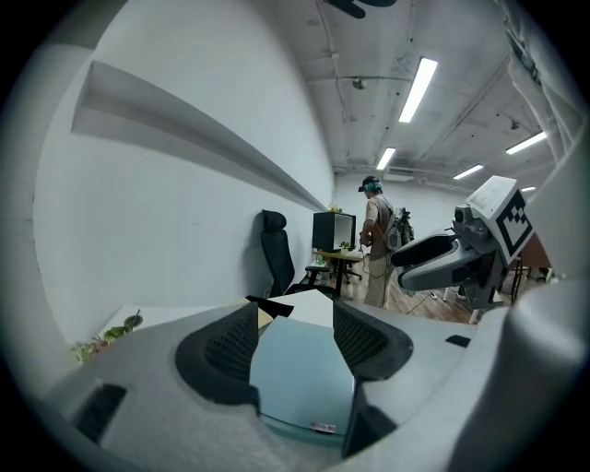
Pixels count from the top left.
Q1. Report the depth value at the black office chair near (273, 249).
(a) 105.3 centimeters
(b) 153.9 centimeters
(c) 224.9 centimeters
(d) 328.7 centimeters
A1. (a)

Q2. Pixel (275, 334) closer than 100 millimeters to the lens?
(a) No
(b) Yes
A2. (a)

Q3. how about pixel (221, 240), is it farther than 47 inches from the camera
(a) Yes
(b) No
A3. (b)

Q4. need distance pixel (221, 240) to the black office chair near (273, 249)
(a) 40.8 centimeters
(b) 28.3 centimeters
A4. (a)

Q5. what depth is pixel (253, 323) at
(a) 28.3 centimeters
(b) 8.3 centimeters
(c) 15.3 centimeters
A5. (b)

